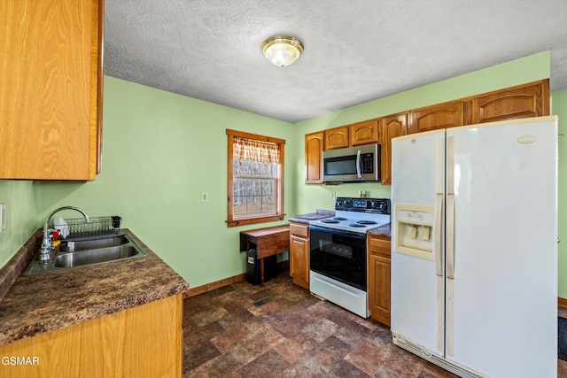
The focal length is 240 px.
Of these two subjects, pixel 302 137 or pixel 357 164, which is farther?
pixel 302 137

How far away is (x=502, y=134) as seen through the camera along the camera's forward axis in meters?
1.54

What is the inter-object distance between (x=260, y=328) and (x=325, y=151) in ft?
7.33

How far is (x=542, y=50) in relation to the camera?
1893 mm

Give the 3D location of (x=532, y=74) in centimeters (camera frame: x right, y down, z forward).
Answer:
(205, -94, 196)

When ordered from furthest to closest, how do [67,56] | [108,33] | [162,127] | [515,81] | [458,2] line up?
[162,127] → [515,81] → [108,33] → [458,2] → [67,56]

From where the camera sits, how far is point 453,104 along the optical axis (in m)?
2.27

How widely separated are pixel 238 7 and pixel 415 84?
2.01 meters

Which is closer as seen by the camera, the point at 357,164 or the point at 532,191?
the point at 532,191

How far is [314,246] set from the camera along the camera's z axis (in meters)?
2.89

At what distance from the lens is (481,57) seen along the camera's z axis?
202cm

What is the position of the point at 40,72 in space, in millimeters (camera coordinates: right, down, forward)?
(-796, -383, 778)

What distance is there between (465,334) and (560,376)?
75 centimetres

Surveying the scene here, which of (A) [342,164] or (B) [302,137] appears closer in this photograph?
(A) [342,164]

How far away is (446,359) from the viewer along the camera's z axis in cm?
174

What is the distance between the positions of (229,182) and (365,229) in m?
1.88

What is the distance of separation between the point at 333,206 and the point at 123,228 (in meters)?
2.64

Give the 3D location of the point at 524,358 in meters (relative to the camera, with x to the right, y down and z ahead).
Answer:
(1.49, 1.05, 1.47)

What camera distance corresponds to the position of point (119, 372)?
962mm

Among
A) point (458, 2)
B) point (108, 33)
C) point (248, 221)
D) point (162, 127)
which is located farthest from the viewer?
point (248, 221)

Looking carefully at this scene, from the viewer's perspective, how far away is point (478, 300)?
161 cm

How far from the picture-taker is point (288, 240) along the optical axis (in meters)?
3.49

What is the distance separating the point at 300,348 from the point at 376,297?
0.88 metres
